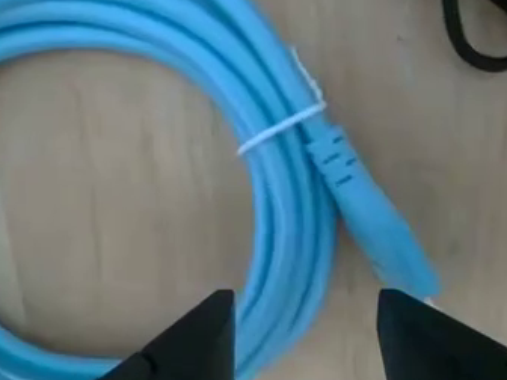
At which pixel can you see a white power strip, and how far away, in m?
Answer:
I'd need a view that shows the white power strip, and this one doesn't.
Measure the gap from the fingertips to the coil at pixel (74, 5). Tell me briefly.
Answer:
The Euclidean distance from the gripper fingertips to the coil at pixel (74, 5) is 0.088 m.
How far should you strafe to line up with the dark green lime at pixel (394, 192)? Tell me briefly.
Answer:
This image doesn't seem to have a dark green lime in it.
